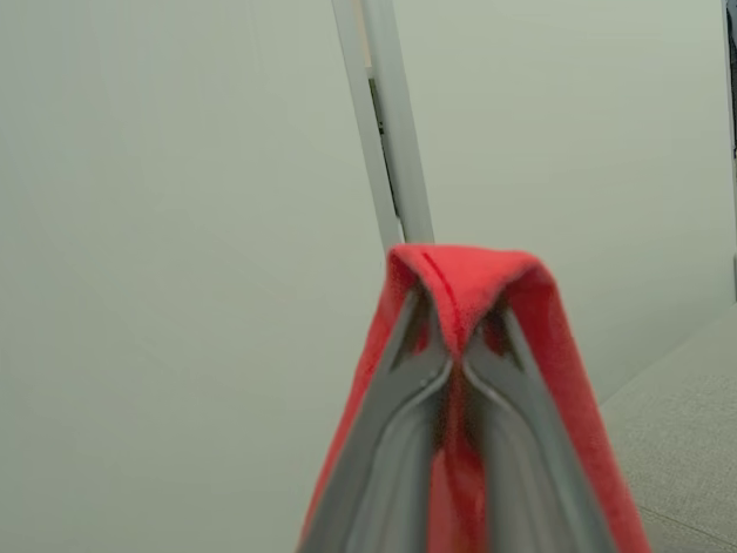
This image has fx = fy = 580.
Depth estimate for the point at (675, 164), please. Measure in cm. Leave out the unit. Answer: 108
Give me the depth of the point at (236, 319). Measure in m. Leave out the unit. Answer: 0.62
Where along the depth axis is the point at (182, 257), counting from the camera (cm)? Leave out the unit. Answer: 58
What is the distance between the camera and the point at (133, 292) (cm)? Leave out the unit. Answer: 56
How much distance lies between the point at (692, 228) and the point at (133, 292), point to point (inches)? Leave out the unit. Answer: 43
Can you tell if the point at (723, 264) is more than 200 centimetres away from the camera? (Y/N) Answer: N
